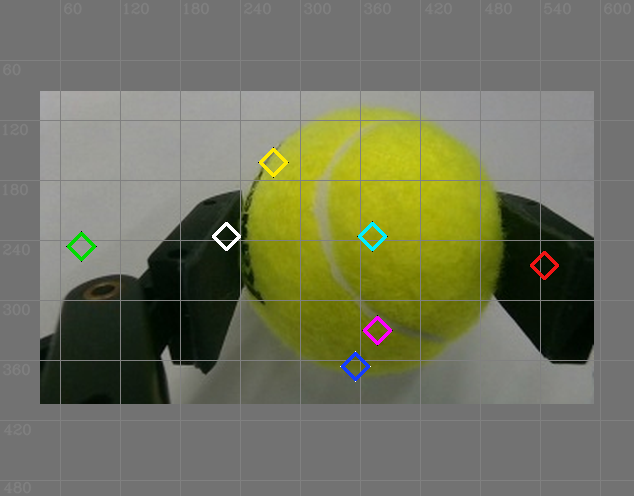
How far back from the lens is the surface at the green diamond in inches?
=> 5.2 inches.
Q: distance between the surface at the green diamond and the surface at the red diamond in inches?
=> 5.7 inches.
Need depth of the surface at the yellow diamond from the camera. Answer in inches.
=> 3.6 inches.
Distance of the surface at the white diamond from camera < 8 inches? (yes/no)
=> Yes.
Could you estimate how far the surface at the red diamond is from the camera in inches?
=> 3.2 inches.
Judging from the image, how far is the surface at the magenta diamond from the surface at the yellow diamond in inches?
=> 1.9 inches.
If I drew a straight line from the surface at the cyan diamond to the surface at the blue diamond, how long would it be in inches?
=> 1.3 inches.
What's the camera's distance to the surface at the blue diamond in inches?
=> 3.5 inches.
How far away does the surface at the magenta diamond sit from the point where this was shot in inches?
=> 3.2 inches.
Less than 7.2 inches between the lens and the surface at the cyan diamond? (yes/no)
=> Yes.
